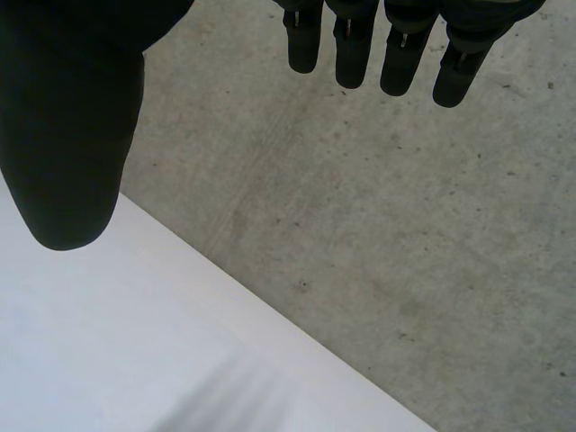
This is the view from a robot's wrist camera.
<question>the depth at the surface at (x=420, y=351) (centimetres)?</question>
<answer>63.5 centimetres, roughly.</answer>
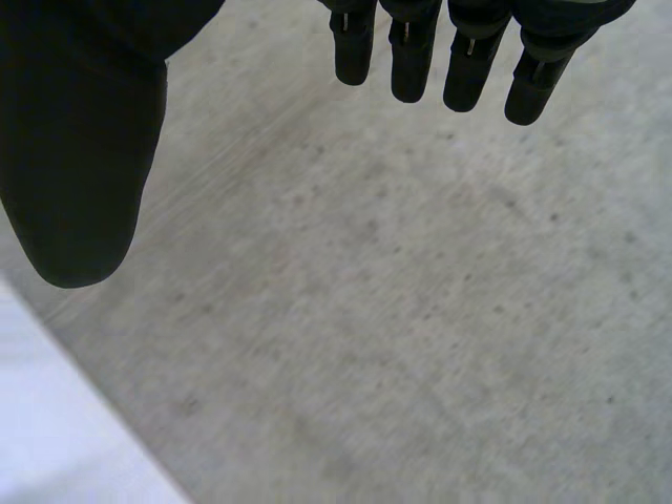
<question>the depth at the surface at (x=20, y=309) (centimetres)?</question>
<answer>51.5 centimetres, roughly.</answer>
